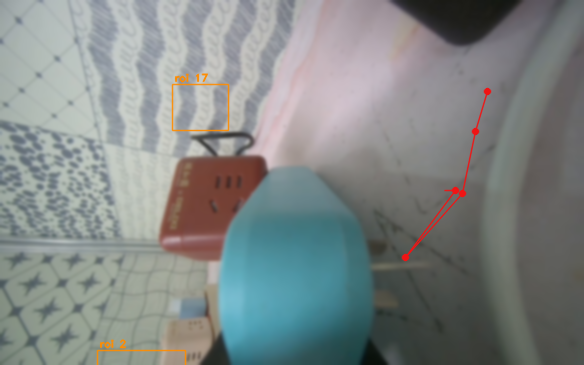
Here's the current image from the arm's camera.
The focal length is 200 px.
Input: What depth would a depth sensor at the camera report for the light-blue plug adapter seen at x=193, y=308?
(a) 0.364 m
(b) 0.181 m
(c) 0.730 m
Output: (a) 0.364 m
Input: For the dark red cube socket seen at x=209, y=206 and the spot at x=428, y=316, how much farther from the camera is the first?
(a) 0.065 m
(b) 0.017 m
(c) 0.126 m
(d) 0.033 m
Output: (d) 0.033 m
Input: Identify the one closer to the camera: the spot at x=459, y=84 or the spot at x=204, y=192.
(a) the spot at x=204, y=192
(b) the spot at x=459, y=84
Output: (b) the spot at x=459, y=84
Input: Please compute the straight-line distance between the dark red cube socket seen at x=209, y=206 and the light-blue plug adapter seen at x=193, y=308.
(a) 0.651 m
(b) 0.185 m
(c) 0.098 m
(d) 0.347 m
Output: (d) 0.347 m
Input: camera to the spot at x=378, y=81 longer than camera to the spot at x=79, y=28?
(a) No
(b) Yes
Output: (a) No
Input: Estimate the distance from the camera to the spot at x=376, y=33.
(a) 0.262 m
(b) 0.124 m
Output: (b) 0.124 m
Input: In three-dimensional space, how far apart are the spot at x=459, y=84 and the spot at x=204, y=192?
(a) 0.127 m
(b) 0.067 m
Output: (a) 0.127 m
